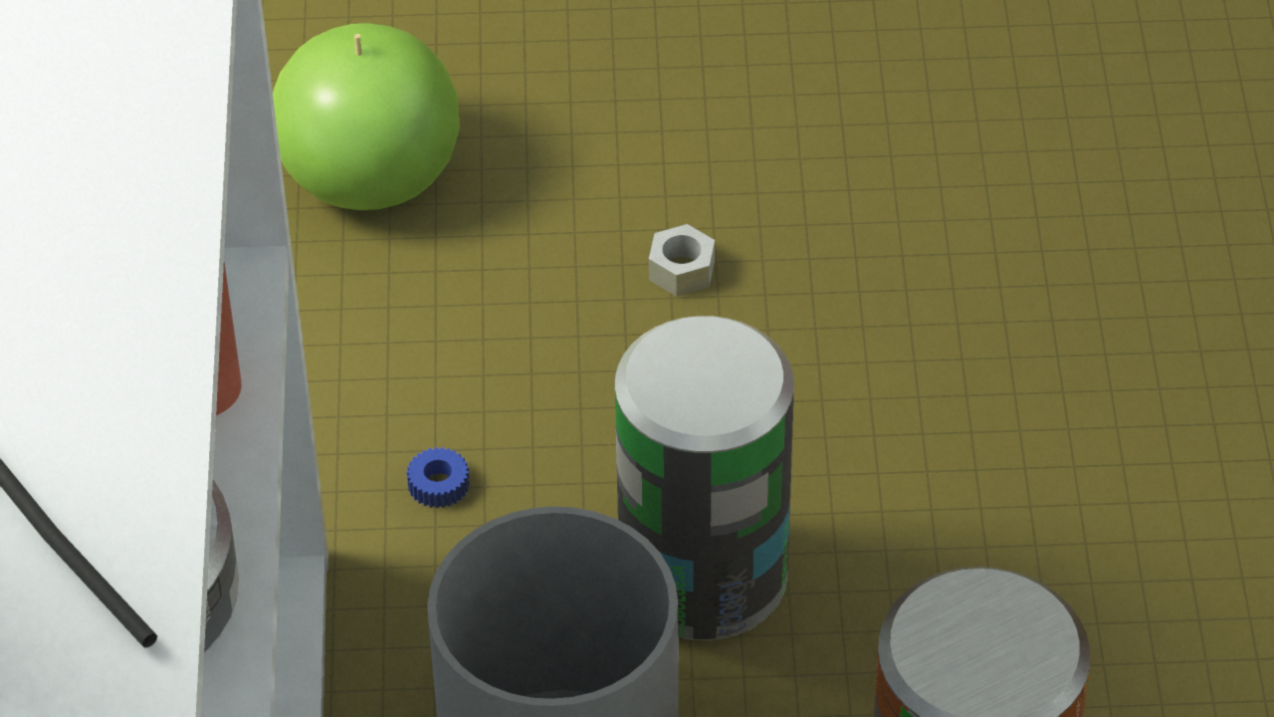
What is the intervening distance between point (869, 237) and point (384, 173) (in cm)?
20.8

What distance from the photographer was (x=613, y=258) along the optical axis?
1.536 metres

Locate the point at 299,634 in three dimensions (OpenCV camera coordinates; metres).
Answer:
(-0.130, 0.106, 1.393)

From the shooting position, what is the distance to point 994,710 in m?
1.244

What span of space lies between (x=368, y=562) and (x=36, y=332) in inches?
16.66

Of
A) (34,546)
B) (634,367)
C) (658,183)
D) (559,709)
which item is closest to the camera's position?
(34,546)

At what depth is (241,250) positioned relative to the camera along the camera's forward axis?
1.284m

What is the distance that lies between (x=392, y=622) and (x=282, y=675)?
5.3 cm

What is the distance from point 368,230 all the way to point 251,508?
358 mm

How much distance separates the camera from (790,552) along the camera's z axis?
143.0 cm

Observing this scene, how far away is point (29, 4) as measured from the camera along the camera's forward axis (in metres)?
1.110

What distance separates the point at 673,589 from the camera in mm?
1278

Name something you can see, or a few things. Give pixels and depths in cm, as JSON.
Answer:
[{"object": "nut", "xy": [681, 247], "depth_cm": 153.2}, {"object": "can", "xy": [709, 466], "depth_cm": 131.8}]

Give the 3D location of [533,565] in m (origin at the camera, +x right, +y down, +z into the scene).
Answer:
(-0.038, 0.075, 1.323)

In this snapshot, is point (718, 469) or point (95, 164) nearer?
point (95, 164)

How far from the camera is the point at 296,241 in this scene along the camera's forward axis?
1545 millimetres

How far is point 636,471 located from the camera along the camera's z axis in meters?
1.339

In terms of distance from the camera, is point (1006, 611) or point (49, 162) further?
point (1006, 611)
